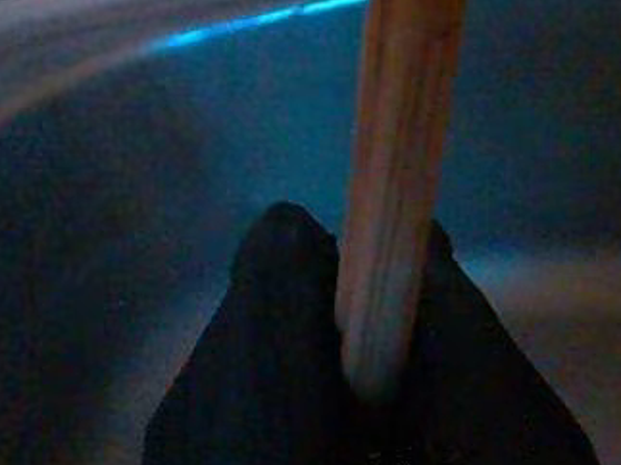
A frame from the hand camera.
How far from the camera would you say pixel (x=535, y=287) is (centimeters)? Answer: 36.3 cm
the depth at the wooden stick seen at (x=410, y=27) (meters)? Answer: 0.064 m
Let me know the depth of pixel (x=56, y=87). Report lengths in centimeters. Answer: 31.9 cm
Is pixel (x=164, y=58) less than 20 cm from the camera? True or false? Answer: False
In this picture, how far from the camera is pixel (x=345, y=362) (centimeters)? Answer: 7.4 cm
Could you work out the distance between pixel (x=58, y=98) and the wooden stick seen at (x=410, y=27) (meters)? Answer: 0.283 m
